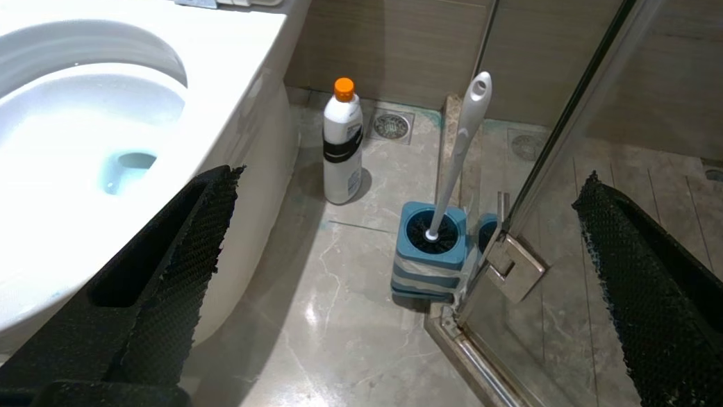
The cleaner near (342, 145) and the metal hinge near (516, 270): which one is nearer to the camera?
metal hinge
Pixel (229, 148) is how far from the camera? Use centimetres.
48
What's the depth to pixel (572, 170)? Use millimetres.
361
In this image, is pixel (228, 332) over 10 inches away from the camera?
Yes.
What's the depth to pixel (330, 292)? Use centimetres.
79
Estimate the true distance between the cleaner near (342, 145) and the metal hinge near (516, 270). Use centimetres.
39
